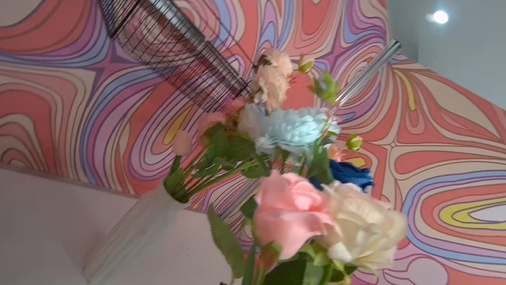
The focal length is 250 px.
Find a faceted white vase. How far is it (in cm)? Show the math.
Position in the image: (147, 222)
Edges: (117, 223), (144, 249)
Size in pixels = √((144 − 117)² + (249 − 223)²) = 37 px
Real size ≈ 6.7 cm
Depth = focal length × real size / size in pixels = 250 × 6.7 / 37 = 45.3 cm
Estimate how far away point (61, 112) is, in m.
0.531
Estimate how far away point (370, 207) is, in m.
0.181
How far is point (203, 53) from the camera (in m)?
0.559
